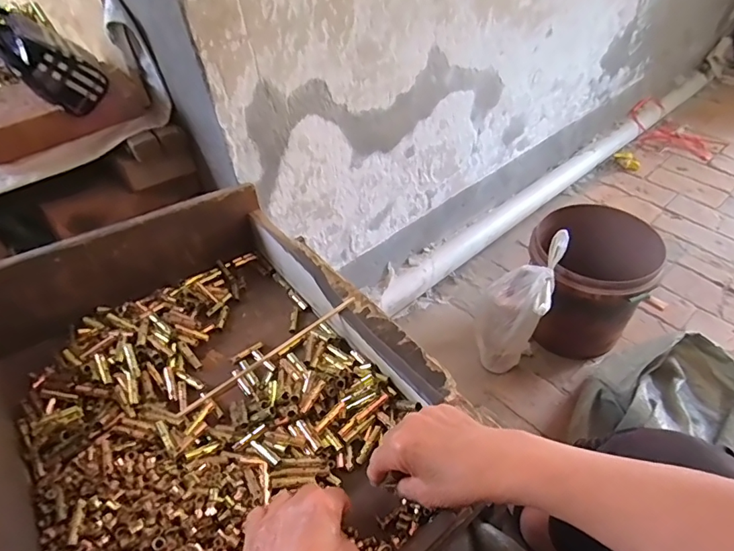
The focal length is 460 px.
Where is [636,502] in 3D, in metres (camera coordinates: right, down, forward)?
(0.185, 0.156, 0.297)

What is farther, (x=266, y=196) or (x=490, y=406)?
(x=490, y=406)

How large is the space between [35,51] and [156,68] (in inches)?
5.63

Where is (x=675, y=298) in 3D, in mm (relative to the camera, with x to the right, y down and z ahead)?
(789, 58, 1098)

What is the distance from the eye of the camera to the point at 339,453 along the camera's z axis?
459mm

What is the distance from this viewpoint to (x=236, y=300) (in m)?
0.62

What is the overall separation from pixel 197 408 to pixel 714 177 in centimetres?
172.3

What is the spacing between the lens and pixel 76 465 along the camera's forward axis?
45.1 centimetres

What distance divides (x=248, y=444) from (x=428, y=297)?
2.453 feet

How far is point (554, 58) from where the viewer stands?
1.12 meters

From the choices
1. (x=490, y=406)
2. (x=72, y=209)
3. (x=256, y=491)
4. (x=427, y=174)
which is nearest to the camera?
(x=256, y=491)

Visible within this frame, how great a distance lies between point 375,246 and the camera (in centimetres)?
104.7

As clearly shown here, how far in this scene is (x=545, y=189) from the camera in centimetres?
135.4

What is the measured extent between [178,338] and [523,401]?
684 millimetres

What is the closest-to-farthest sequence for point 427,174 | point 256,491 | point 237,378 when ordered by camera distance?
1. point 256,491
2. point 237,378
3. point 427,174

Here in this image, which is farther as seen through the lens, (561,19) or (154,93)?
(561,19)

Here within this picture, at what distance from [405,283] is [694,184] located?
109.6cm

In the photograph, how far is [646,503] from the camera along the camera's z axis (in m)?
0.29

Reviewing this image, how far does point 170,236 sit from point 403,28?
1.670 feet

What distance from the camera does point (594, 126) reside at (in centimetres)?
145.2

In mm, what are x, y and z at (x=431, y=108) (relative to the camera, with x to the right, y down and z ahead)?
(134, -340, 929)

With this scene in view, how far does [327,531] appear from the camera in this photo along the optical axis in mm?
326

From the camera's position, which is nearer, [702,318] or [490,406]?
[490,406]
